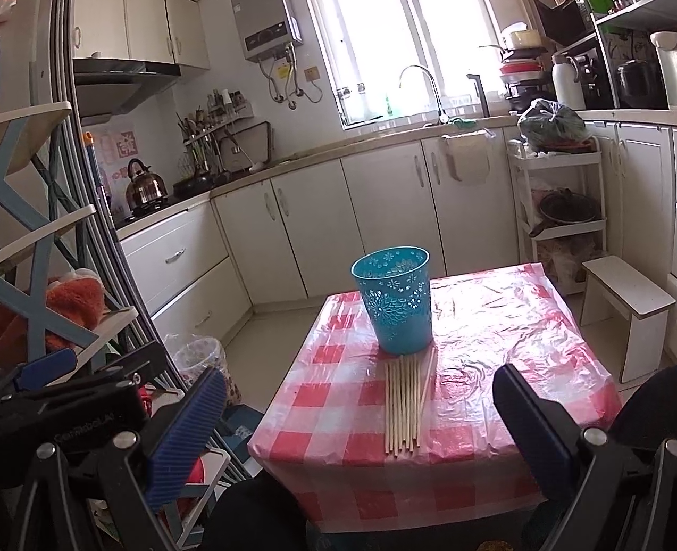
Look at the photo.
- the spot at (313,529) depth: 39 centimeters
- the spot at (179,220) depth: 142 centimeters
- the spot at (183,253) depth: 144 centimeters
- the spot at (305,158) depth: 146 centimeters
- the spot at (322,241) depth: 163 centimeters
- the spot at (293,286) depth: 178 centimeters
